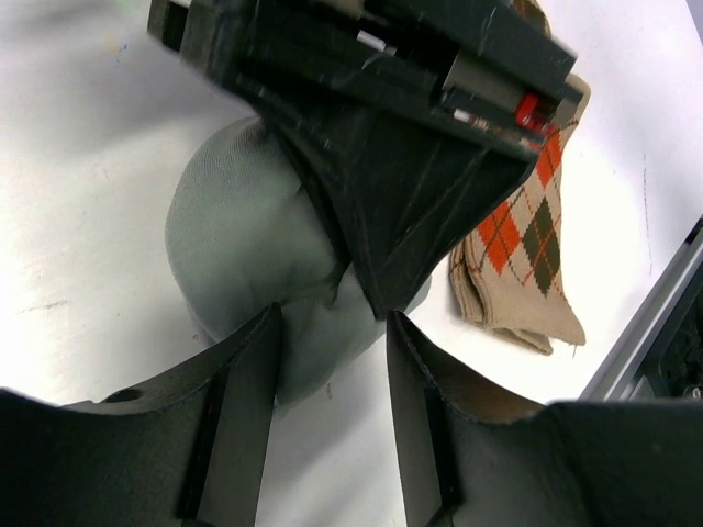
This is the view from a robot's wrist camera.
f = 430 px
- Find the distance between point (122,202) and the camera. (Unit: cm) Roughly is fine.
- Roughly 14 cm from the viewpoint.
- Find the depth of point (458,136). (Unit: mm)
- It's about 106 mm away.
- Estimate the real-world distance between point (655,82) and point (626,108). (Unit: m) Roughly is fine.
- Looks like 0.07 m.
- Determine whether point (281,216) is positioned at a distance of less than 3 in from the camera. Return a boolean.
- false
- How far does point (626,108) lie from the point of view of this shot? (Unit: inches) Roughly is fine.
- Close to 13 in.
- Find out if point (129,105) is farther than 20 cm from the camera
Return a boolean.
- false
